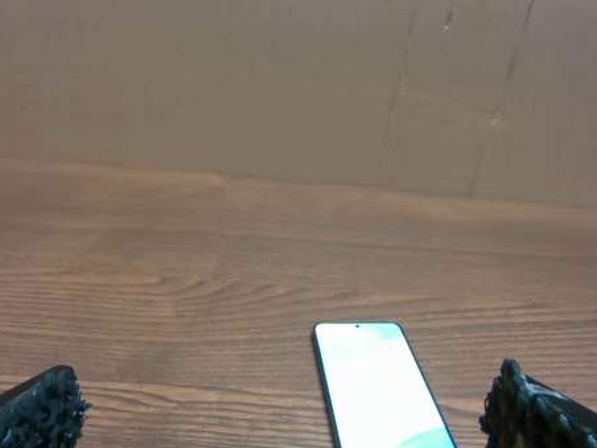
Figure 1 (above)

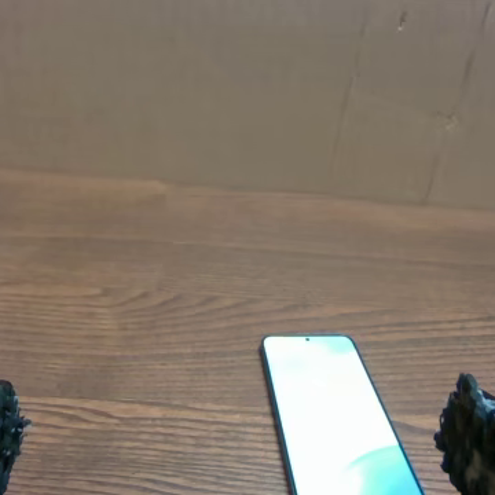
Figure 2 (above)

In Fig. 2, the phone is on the right.
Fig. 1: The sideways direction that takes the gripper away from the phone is left.
